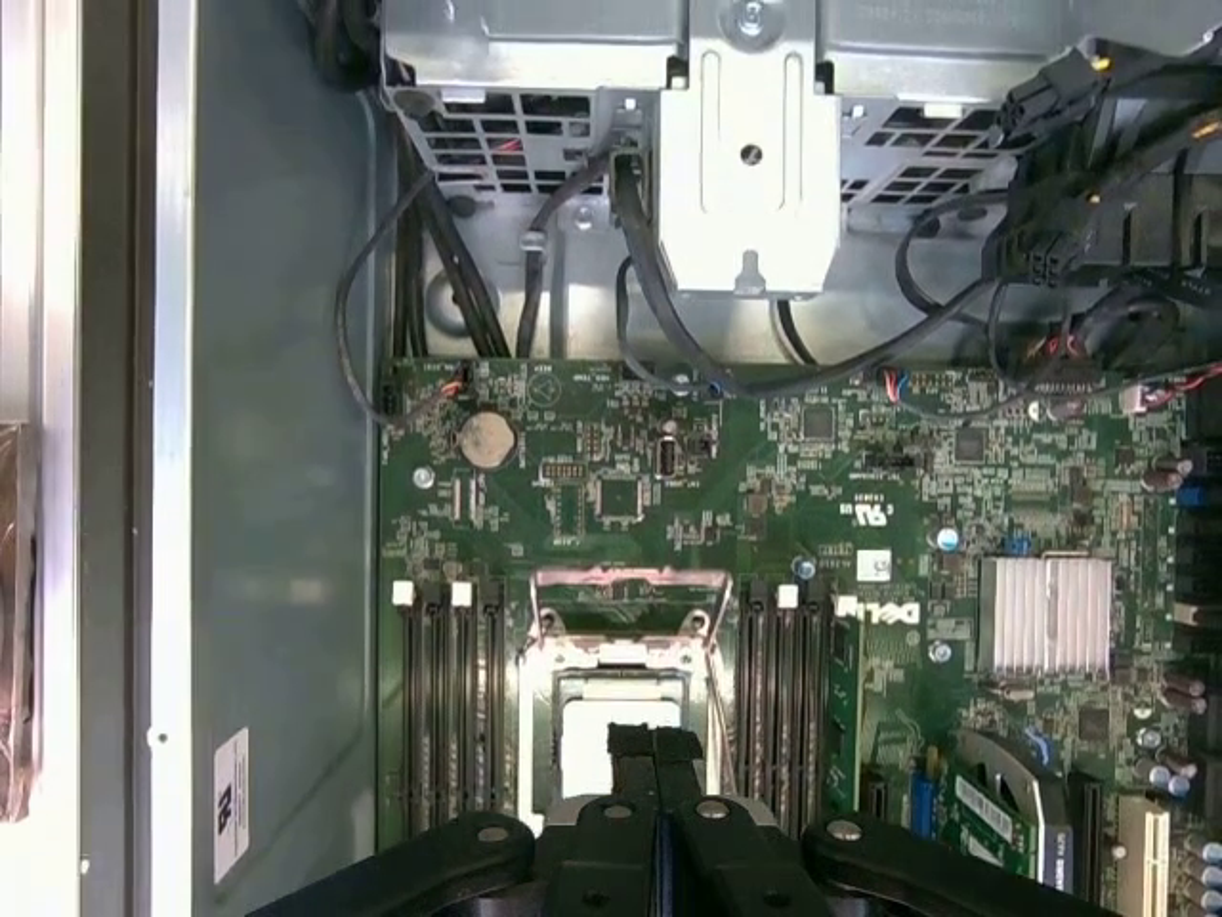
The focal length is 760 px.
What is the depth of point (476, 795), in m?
0.283
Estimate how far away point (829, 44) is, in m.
0.201
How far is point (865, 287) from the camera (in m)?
0.298
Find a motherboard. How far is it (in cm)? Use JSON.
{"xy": [902, 616], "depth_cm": 28.7}
